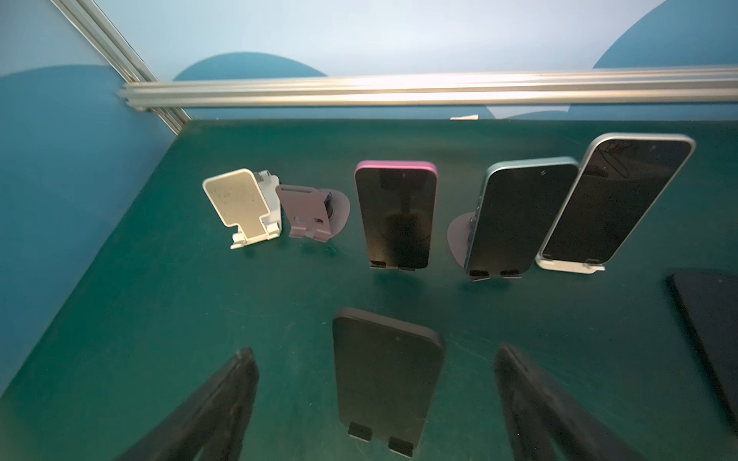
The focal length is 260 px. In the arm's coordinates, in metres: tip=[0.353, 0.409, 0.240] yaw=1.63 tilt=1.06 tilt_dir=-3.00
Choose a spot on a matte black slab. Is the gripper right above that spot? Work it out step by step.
Matte black slab: pixel (387, 383)
Going straight down, the gripper lands at: (389, 374)
Error right in the picture: about -0.002 m
Error up in the picture: about -0.004 m
Picture right, in the arm's axes = (cos(yaw), sin(yaw)) = (cos(1.63), sin(1.63)) = (-0.059, 0.998)
Picture up, in the arm's axes = (-sin(yaw), cos(yaw)) = (-0.998, -0.059)
Move = error right * picture right + error up * picture up = -0.002 * (-0.059, 0.998) + (-0.004) * (-0.998, -0.059) = (0.004, -0.002) m
Goal = tip + move = (0.353, 0.409) + (0.004, -0.002) = (0.357, 0.407) m
Length of the move = sqrt(0.004^2 + (-0.002)^2) = 0.004 m
Lined up (within 0.02 m)? 0.004 < 0.02, so yes
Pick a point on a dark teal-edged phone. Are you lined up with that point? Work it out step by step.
Dark teal-edged phone: pixel (515, 217)
Going straight down, the gripper lands at: (389, 374)
Error right in the picture: about 0.119 m
Error up in the picture: about 0.115 m
Picture right, in the arm's axes = (cos(yaw), sin(yaw)) = (cos(1.63), sin(1.63)) = (-0.059, 0.998)
Picture up, in the arm's axes = (-sin(yaw), cos(yaw)) = (-0.998, -0.059)
Move = error right * picture right + error up * picture up = 0.119 * (-0.059, 0.998) + 0.115 * (-0.998, -0.059) = (-0.122, 0.112) m
Goal = tip + move = (0.353, 0.409) + (-0.122, 0.112) = (0.231, 0.521) m
Length of the move = sqrt((-0.122)^2 + 0.112^2) = 0.166 m
Lined up (within 0.02 m)? 0.166 >= 0.02, so no
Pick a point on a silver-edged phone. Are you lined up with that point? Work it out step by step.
Silver-edged phone: pixel (615, 200)
Going straight down, the gripper lands at: (389, 374)
Error right in the picture: about 0.218 m
Error up in the picture: about 0.132 m
Picture right, in the arm's axes = (cos(yaw), sin(yaw)) = (cos(1.63), sin(1.63)) = (-0.059, 0.998)
Picture up, in the arm's axes = (-sin(yaw), cos(yaw)) = (-0.998, -0.059)
Move = error right * picture right + error up * picture up = 0.218 * (-0.059, 0.998) + 0.132 * (-0.998, -0.059) = (-0.145, 0.210) m
Goal = tip + move = (0.353, 0.409) + (-0.145, 0.210) = (0.208, 0.619) m
Length of the move = sqrt((-0.145)^2 + 0.210^2) = 0.255 m
Lined up (within 0.02 m)? 0.255 >= 0.02, so no
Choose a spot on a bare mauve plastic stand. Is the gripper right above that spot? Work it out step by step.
Bare mauve plastic stand: pixel (306, 215)
Going straight down, the gripper lands at: (389, 374)
Error right in the picture: about -0.107 m
Error up in the picture: about 0.174 m
Picture right, in the arm's axes = (cos(yaw), sin(yaw)) = (cos(1.63), sin(1.63)) = (-0.059, 0.998)
Picture up, in the arm's axes = (-sin(yaw), cos(yaw)) = (-0.998, -0.059)
Move = error right * picture right + error up * picture up = -0.107 * (-0.059, 0.998) + 0.174 * (-0.998, -0.059) = (-0.167, -0.117) m
Goal = tip + move = (0.353, 0.409) + (-0.167, -0.117) = (0.186, 0.292) m
Length of the move = sqrt((-0.167)^2 + (-0.117)^2) = 0.204 m
Lined up (within 0.02 m)? 0.204 >= 0.02, so no
